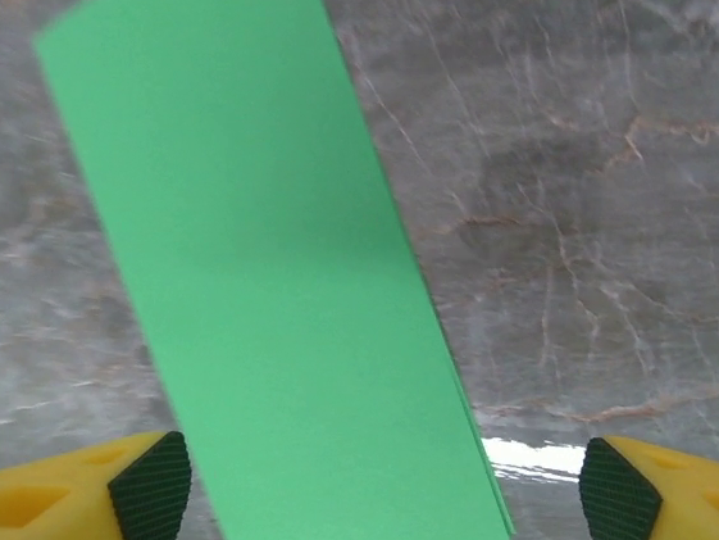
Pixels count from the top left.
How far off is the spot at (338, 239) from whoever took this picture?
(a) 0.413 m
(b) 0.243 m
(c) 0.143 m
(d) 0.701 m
(c)
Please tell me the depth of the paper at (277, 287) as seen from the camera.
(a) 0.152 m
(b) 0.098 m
(a)
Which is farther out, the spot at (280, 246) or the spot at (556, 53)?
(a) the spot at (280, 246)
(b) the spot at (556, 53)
(a)
